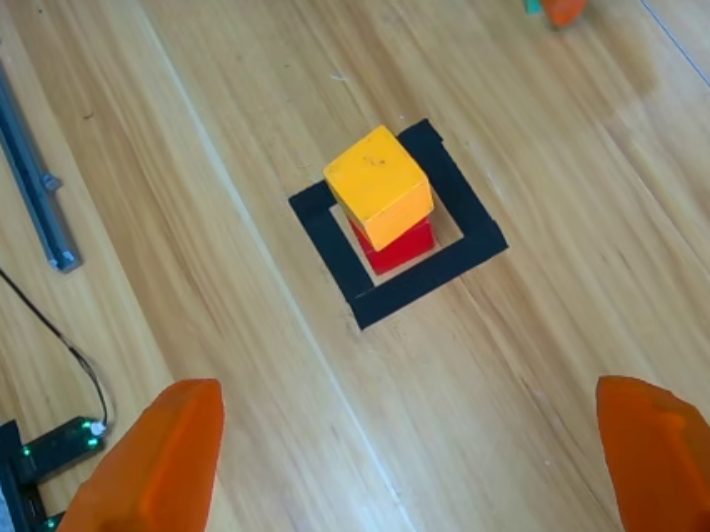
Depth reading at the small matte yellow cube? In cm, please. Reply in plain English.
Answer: Estimated at 32.6 cm.
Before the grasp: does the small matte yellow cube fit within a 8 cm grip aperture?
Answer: yep
